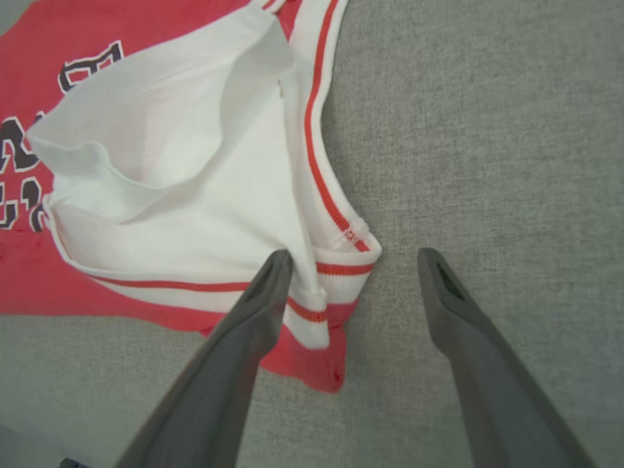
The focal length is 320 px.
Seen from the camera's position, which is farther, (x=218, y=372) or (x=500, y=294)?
(x=500, y=294)

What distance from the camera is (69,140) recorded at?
0.464 feet

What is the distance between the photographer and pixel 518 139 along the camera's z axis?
0.309 ft

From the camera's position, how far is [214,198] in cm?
12.7

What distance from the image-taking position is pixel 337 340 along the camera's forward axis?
112 mm

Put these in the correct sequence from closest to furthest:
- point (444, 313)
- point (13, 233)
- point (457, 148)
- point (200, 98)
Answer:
point (444, 313) < point (457, 148) < point (200, 98) < point (13, 233)

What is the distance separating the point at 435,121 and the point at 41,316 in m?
0.241

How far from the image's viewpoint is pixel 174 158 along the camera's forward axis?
13.9 cm

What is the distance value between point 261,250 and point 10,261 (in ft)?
0.608

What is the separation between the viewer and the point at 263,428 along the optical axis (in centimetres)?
12.9

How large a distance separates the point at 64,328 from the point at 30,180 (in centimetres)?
9.9

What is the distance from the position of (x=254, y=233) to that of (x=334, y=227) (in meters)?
0.029

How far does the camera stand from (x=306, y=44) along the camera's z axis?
0.130 m

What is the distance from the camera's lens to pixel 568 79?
9.0cm

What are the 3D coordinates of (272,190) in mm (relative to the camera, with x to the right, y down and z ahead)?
(-13, -15, 115)

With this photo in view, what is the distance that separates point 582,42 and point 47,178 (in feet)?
0.891

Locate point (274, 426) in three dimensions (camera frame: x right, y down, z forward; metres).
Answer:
(-0.014, 0.075, 0.127)

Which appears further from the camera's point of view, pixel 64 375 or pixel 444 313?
pixel 64 375

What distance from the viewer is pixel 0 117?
0.256 metres

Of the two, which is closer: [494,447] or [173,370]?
[494,447]

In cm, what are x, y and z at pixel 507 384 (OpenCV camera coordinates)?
(3.9, 3.0, 5.9)

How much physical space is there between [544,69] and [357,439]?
138 millimetres

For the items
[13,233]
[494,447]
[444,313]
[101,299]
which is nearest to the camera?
[494,447]
